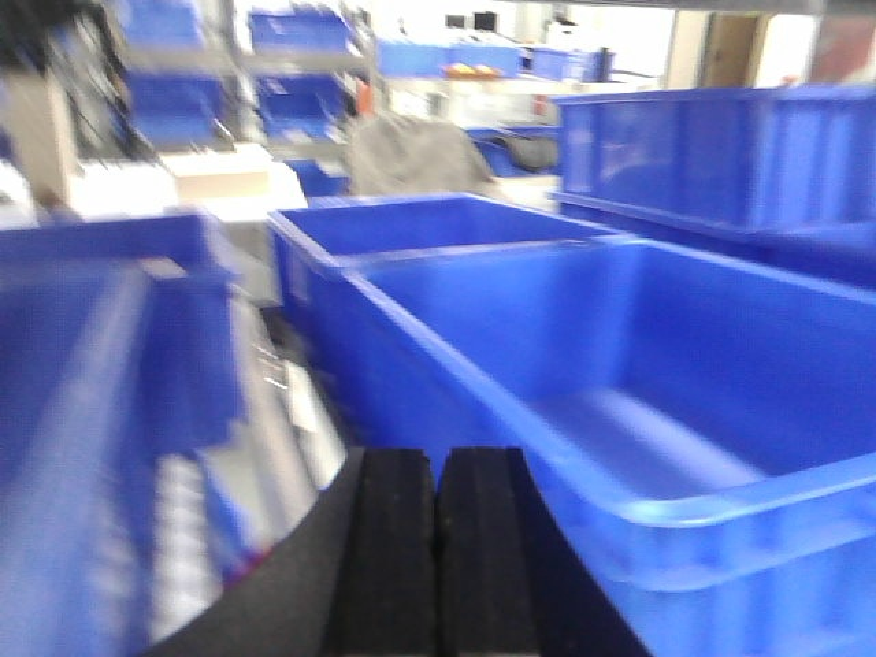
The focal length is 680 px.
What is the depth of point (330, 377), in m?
0.700
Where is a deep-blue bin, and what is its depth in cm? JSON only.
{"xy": [682, 390], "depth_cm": 64.9}
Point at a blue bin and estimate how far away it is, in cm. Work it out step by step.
Location: (737, 158)
Edges: (715, 89), (718, 224)
Apparent size = √((718 − 715)² + (224 − 89)²) = 135 px
True size ≈ 16.0 cm
Depth = focal length × true size / apparent size = 680 × 16.0 / 135 = 80.6 cm
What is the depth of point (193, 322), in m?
0.586
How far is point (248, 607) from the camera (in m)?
0.075
